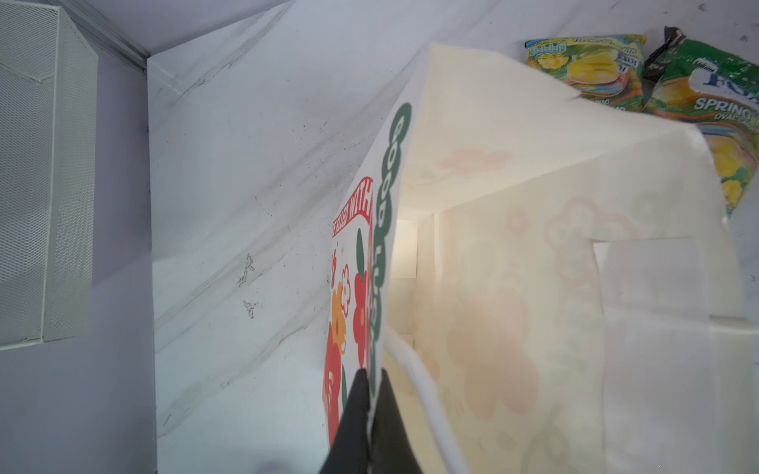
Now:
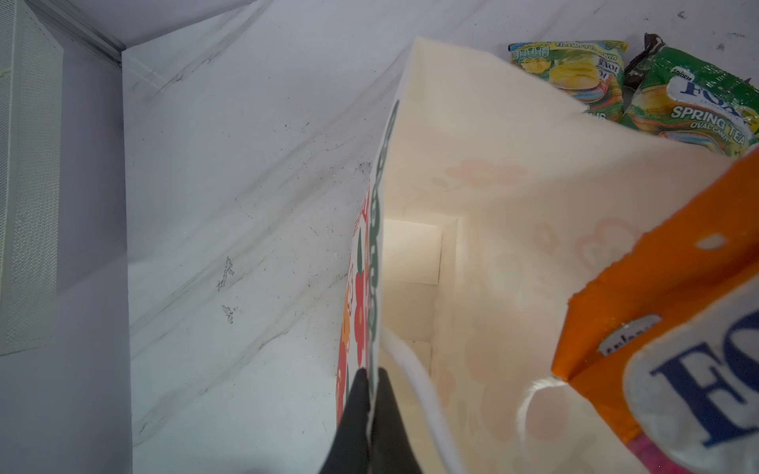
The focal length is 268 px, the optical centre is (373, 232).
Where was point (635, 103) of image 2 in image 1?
[655, 96]
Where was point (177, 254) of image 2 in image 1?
[199, 251]
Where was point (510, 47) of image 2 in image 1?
[527, 44]
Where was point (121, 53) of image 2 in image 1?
[146, 60]
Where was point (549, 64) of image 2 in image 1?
[567, 59]
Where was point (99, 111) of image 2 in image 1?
[126, 115]
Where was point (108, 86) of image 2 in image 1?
[134, 91]
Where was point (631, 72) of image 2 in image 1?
[651, 66]
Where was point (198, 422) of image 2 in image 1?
[220, 414]
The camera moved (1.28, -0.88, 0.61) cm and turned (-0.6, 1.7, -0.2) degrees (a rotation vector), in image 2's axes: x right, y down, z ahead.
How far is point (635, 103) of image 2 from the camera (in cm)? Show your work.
Match in image 1: (655, 96)
Lens distortion: small, but non-square pixels can throw off triangulation
Depth by eye ≈ 29.8 cm
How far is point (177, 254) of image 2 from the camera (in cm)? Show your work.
Match in image 1: (199, 251)
Lens distortion: small
Corrected for the turn = (199, 251) rotated by (0.6, -1.7, 0.2) degrees = (188, 248)
Shift in x = 188 - 177 = 11 px
Pixels from centre = 188 - 373 = -185 px
Depth = (focal length · move right - pixels from centre · move ahead) / shift = (268 · 1.28 - (-185) · 0.61) / 11 = (343.04 - (-112.85)) / 11 = 455.89 / 11 = 41.4 cm
